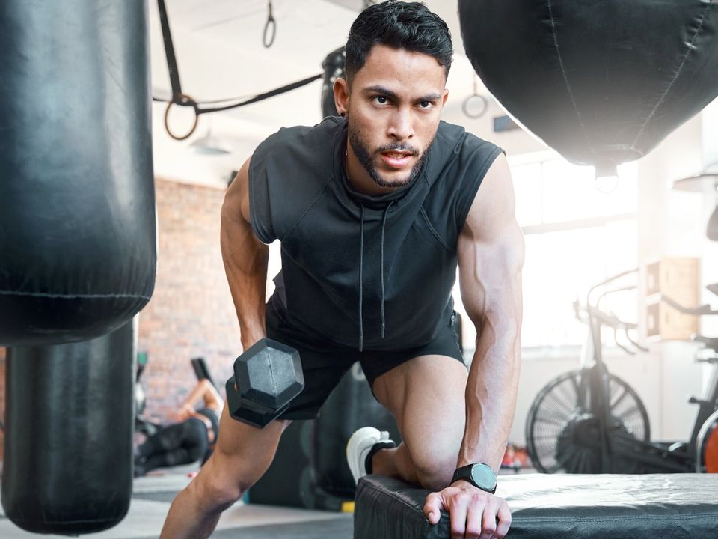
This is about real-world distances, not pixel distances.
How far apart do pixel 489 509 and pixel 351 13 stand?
548cm

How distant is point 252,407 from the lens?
5.10 feet

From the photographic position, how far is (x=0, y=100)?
5.18 ft

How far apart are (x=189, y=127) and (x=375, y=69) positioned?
22.8 ft

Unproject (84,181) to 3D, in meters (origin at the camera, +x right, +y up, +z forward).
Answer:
(-0.47, 0.15, 1.63)

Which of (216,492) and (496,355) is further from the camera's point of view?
(216,492)

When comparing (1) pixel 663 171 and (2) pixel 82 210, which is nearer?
(2) pixel 82 210

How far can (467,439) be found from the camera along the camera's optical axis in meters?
1.58

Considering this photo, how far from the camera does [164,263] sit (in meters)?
9.96

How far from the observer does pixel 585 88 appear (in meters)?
1.59

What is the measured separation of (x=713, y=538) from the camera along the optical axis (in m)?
1.51

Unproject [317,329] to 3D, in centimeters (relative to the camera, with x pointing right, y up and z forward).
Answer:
(-9, -12, 198)

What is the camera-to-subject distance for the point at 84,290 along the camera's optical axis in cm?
164

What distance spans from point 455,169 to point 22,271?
77 cm

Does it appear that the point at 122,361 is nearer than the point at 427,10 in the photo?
No

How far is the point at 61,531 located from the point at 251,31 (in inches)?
188

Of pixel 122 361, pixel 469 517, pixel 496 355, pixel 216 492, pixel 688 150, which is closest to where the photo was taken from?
pixel 469 517

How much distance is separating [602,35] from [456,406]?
0.80 metres

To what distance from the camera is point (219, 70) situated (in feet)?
23.6

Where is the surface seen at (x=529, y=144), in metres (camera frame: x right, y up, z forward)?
(1.52, 1.12, 8.55)

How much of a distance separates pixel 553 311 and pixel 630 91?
7352 mm

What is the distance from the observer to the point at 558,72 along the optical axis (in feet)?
5.18

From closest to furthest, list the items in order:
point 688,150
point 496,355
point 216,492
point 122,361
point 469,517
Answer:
1. point 469,517
2. point 496,355
3. point 216,492
4. point 122,361
5. point 688,150
